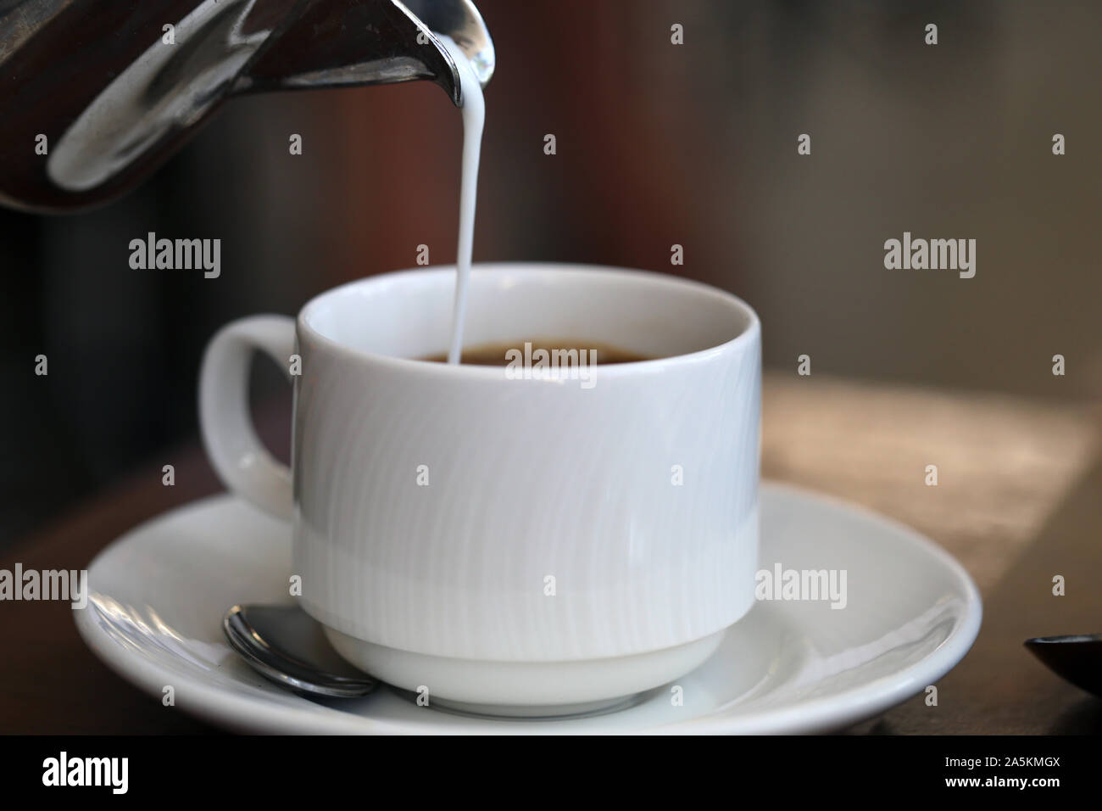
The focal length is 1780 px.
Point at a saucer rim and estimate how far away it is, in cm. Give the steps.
Pixel: (720, 719)
Edge pixels: (118, 673), (965, 653)
Size in the image = sqrt((965 - 118)^2 + (673 - 653)^2) = 847 px
Real size: about 13.3 cm
Depth = focal length * real size / size in the image = 1780 * 13.3 / 847 = 28.0 cm
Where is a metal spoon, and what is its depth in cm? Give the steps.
Pixel: (292, 651)
Edge pixels: (226, 613), (367, 693)
Size in the image = sqrt((367 - 226)^2 + (693 - 613)^2) = 162 px
Real size: about 2.9 cm
Depth = focal length * real size / size in the image = 1780 * 2.9 / 162 = 31.9 cm
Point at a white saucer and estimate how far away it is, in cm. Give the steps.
Pixel: (716, 696)
Edge pixels: (81, 623), (974, 637)
Size in the image = sqrt((974 - 81)^2 + (637 - 623)^2) = 893 px
Real size: about 16.6 cm
Depth = focal length * real size / size in the image = 1780 * 16.6 / 893 = 33.1 cm
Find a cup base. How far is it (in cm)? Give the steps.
Pixel: (522, 675)
Edge pixels: (337, 652), (694, 668)
Size in the image = sqrt((694 - 337)^2 + (668 - 652)^2) = 357 px
Real size: about 6.0 cm
Depth = focal length * real size / size in the image = 1780 * 6.0 / 357 = 29.9 cm
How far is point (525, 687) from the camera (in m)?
0.29
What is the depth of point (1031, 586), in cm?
37.2
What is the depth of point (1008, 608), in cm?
36.1
